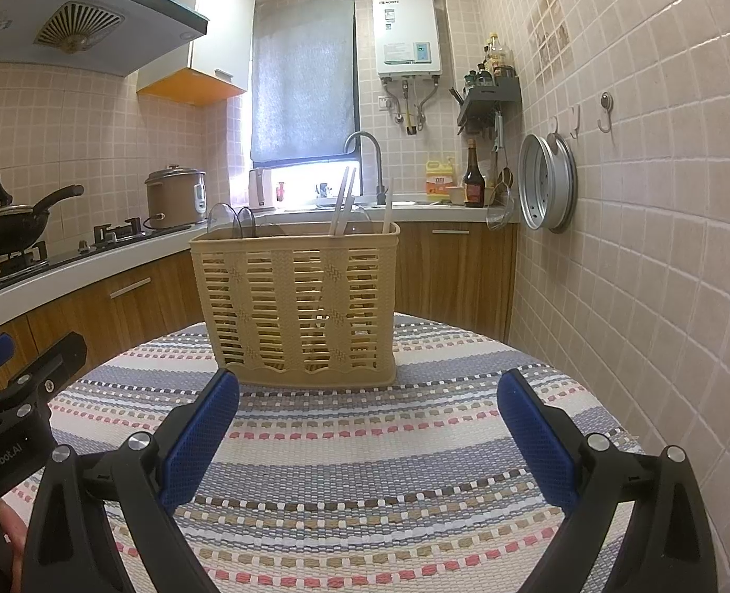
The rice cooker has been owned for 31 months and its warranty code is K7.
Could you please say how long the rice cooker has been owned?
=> 31 months
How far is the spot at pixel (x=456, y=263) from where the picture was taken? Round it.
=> 121 cm or so.
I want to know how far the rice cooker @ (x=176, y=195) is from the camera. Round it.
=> Roughly 107 cm from the viewpoint.
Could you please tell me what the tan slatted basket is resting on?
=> A striped tablecloth
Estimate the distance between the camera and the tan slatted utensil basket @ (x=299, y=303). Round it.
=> 27 cm.
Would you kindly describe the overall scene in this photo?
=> This is a kitchen with tiled walls, wood-look cabinets and a light countertop running along the back and left. A table with a woven striped cloth is in the foreground, holding a tan basket with utensils in it. Two gripper fingers with blue pads reach in from the bottom of the view.
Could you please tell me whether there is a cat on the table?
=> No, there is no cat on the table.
